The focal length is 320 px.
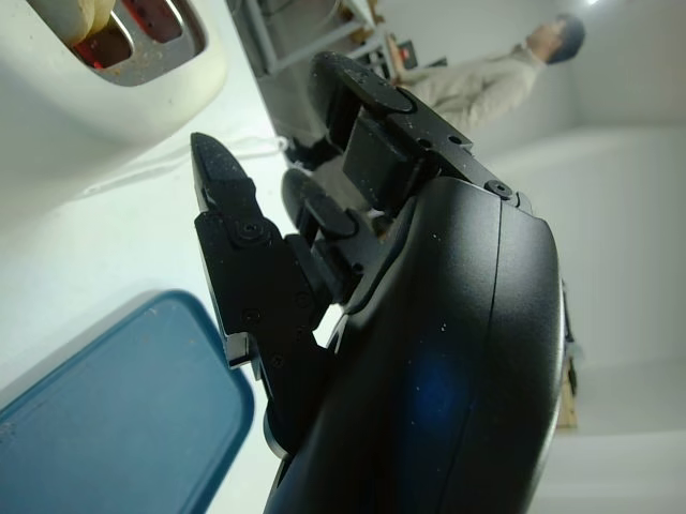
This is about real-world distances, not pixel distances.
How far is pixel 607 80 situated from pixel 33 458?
4475 millimetres

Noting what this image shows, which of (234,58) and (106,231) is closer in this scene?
(106,231)

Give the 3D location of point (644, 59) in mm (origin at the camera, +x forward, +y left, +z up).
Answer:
(2816, -2859, 1757)

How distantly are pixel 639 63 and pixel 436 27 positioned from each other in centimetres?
194.0

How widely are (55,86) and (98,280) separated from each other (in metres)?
0.191

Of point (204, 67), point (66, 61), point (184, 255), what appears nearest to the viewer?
point (66, 61)

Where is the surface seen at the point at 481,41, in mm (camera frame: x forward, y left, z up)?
(3354, -1575, 2209)

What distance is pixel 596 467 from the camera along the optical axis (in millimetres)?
3034

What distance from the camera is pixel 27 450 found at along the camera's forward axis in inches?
6.94

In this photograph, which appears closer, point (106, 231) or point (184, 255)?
point (106, 231)

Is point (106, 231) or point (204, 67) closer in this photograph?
point (204, 67)

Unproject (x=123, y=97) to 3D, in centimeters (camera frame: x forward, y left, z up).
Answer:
(10.6, 6.9, 5.1)

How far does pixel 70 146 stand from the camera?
0.354ft

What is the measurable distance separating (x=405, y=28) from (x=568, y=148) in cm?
216.1

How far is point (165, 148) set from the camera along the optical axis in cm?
32.5

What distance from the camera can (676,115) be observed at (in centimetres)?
279.4

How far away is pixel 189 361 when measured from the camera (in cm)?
29.0

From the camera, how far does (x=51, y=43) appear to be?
0.088m

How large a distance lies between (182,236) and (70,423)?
0.173 meters

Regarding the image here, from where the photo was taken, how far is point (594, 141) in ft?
10.333

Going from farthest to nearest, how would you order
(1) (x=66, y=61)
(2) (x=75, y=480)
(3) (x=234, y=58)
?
(3) (x=234, y=58)
(2) (x=75, y=480)
(1) (x=66, y=61)

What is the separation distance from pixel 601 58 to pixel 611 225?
5.407 ft

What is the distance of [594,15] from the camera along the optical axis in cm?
296.3
